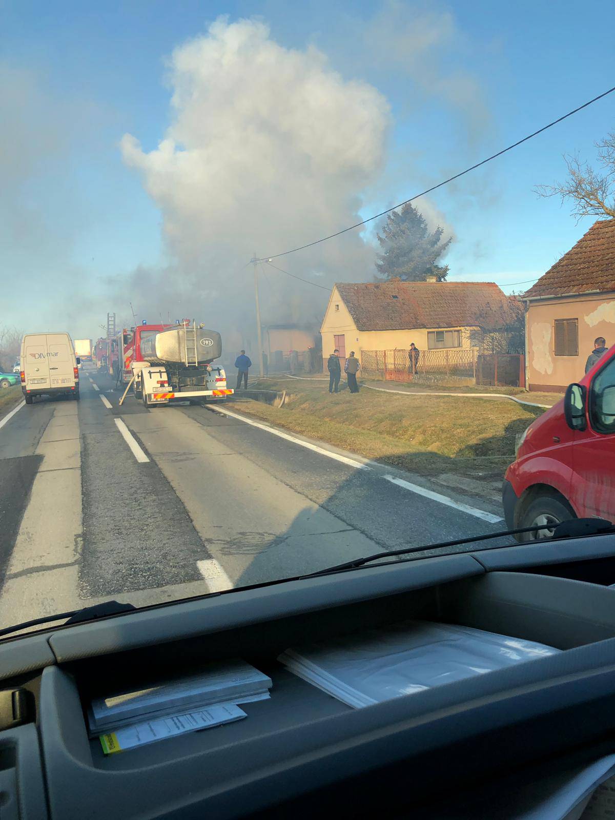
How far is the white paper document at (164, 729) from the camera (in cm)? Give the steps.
Edges: (100, 746), (240, 707)
Real span ~ 33.8 cm
Span in pixels = sqrt((240 - 100)**2 + (746 - 707)**2) = 145 px
Focal length ~ 670 px
Distance = focal length * real span / span in pixels = 670 * 33.8 / 145 = 156.2 cm
